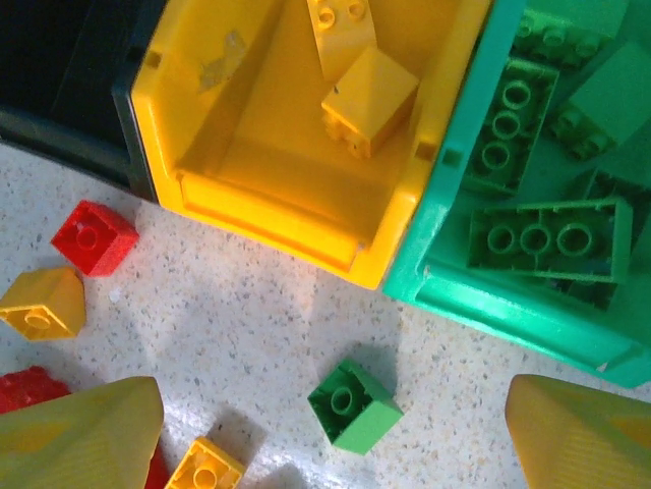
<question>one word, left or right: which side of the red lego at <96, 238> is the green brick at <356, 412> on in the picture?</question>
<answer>right</answer>
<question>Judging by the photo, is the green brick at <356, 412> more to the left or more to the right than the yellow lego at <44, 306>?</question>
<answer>right</answer>
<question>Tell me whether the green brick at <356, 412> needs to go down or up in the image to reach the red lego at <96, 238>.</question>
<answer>up</answer>
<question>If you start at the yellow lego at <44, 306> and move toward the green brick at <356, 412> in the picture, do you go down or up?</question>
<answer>down</answer>
